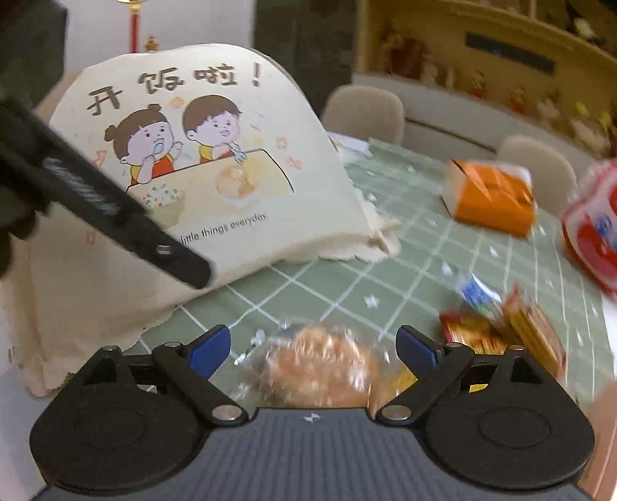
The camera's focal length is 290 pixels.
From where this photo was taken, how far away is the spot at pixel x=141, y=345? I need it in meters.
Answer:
0.200
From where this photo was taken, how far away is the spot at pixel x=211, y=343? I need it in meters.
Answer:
0.107
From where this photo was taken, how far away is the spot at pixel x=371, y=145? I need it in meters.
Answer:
0.592
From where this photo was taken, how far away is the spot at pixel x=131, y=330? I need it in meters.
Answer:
0.204
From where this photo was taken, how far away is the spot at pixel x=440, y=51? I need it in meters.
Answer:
1.110
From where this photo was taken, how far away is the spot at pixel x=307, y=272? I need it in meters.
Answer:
0.288
